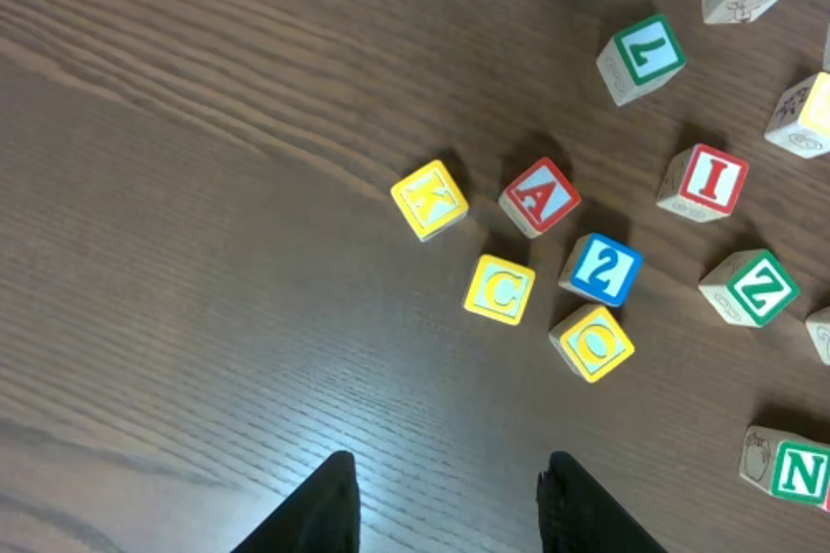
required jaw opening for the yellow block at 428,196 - 3.0cm.
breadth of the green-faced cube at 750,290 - 4.0cm.
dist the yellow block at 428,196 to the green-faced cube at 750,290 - 17.2cm.
